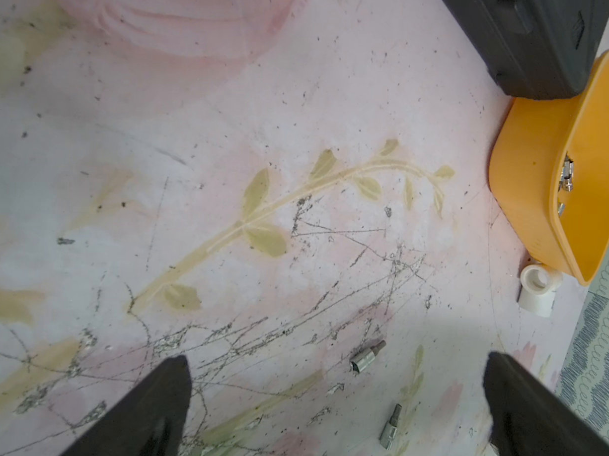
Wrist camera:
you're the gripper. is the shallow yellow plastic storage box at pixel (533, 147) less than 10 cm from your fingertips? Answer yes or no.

No

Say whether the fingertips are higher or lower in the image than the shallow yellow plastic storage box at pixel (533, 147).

Lower

